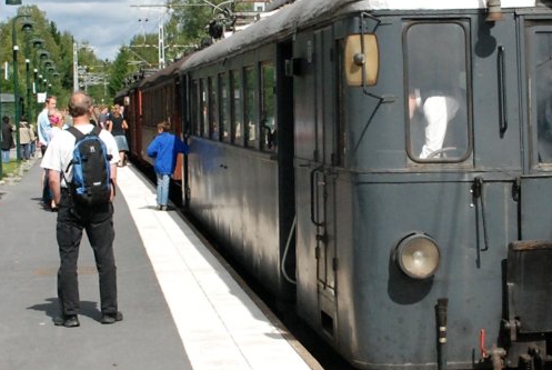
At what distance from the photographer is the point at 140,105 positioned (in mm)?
38520

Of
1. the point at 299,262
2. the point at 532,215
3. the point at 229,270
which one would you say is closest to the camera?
the point at 532,215

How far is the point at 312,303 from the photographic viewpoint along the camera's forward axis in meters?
8.85

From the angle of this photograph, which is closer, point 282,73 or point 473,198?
point 473,198

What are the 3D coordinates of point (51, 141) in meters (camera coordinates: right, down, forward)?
(-1.79, -0.35, 10.38)

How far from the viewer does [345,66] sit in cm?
726

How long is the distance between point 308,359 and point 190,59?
34.6ft

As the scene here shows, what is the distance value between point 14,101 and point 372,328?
30.5 meters

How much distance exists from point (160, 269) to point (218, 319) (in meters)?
3.42

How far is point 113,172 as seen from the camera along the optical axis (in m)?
10.5

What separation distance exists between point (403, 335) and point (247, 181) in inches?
208

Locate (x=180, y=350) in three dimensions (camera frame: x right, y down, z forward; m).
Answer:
(-0.68, 1.19, 9.27)

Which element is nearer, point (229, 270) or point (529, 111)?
point (529, 111)

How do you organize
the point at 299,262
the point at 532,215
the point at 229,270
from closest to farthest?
the point at 532,215
the point at 299,262
the point at 229,270

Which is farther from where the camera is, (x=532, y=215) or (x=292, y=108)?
(x=292, y=108)

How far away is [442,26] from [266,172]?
3.92 meters

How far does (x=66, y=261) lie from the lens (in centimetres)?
1043

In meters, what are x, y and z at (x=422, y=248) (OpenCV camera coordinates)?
(0.81, 0.35, 7.04)

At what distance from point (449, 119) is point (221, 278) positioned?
6.36 metres

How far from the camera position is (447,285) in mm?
7060

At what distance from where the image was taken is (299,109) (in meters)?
9.03

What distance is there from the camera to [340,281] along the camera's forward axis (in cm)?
775

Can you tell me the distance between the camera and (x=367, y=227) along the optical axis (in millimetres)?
7177
